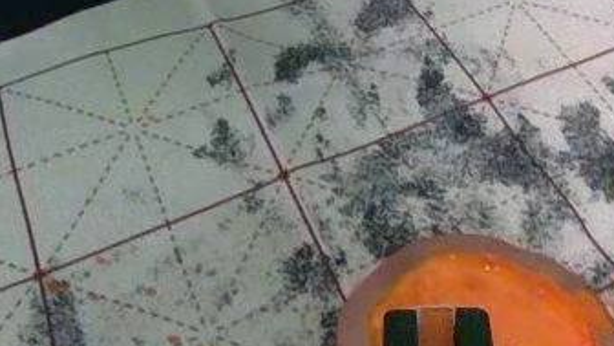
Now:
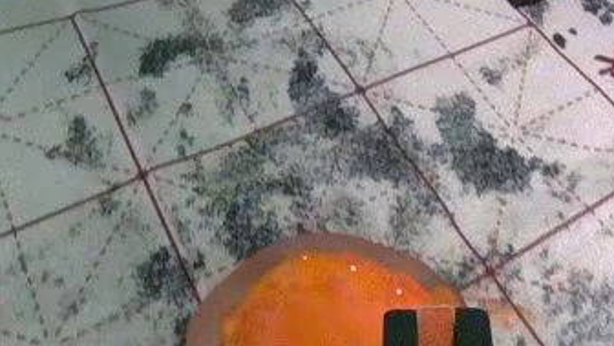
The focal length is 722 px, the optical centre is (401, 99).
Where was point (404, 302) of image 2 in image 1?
[545, 303]
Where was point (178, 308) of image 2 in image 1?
[323, 302]
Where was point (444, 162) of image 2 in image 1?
[573, 168]
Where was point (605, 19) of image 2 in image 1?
out of view
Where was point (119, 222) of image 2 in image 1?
[264, 219]
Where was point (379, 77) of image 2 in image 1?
[503, 85]
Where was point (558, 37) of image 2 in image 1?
out of view
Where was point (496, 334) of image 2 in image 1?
out of view
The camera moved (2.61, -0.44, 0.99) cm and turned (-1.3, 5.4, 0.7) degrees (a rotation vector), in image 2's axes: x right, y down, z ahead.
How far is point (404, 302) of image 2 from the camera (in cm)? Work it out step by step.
Same point in image 1: (545, 303)
Lens distortion: small
Corrected for the turn = (545, 303) rotated by (1.3, -5.4, -0.7) degrees = (477, 281)
Shift in x = 477 − 404 = 73 px
Pixels from centre = 477 − 401 = 76 px
Depth = (focal length × move right − pixels from centre × move ahead) / shift = (722 × 2.61 − 76 × 0.99) / 73 = (1884.42 − 75.24) / 73 = 1809.18 / 73 = 24.8 cm
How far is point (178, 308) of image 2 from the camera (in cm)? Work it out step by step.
Same point in image 1: (323, 302)
Lens distortion: small
Corrected for the turn = (323, 302) rotated by (1.3, -5.4, -0.7) degrees = (256, 289)
Shift in x = 256 − 178 = 78 px
Pixels from centre = 256 − 401 = -145 px
Depth = (focal length × move right − pixels from centre × move ahead) / shift = (722 × 2.61 − (-145) × 0.99) / 78 = (1884.42 − (-143.55)) / 78 = 2027.97 / 78 = 26.0 cm
